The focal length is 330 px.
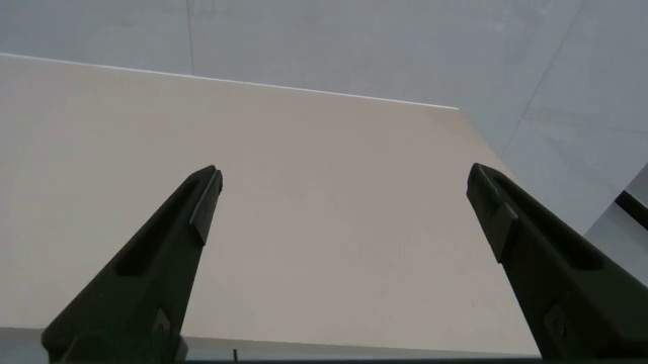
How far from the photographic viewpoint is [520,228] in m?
0.089

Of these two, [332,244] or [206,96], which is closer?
[332,244]

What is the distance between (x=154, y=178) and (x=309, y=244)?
231mm

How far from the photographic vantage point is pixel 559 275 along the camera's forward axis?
0.240 feet

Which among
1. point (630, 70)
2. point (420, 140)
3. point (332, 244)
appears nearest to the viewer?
point (332, 244)

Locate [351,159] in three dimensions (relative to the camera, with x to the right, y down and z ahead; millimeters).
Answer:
(49, -37, 537)

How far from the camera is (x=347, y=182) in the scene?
1.619ft

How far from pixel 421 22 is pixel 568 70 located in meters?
0.383

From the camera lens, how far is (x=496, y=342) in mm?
342

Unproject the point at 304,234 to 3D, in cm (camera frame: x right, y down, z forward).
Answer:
(-2.2, 6.5, 41.1)

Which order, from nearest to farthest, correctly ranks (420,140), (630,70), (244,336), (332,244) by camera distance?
(244,336), (332,244), (420,140), (630,70)

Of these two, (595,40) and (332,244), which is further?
(595,40)

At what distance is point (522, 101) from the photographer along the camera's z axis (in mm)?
820

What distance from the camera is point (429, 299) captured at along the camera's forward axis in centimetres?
36.9

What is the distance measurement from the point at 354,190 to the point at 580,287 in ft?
1.363

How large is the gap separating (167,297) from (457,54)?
80.5 centimetres

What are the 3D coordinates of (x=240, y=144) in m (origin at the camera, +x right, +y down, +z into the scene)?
(-0.130, -0.060, 0.526)

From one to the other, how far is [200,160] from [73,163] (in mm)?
167

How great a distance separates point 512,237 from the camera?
93 millimetres

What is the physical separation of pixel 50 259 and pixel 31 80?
0.440 metres

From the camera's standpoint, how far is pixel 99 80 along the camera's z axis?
61.9cm

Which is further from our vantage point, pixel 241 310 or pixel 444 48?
pixel 444 48

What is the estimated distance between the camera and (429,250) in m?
0.421
